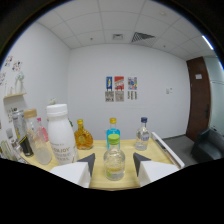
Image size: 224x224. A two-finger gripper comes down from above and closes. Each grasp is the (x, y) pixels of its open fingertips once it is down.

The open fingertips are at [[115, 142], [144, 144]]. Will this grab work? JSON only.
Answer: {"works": false, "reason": "misses"}

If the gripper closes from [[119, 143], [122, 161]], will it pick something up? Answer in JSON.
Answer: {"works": true}

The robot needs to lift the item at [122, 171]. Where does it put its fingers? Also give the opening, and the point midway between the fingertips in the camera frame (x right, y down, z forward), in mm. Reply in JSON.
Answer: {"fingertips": [[94, 154], [133, 149]], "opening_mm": 65, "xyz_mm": [4, 65, 130]}

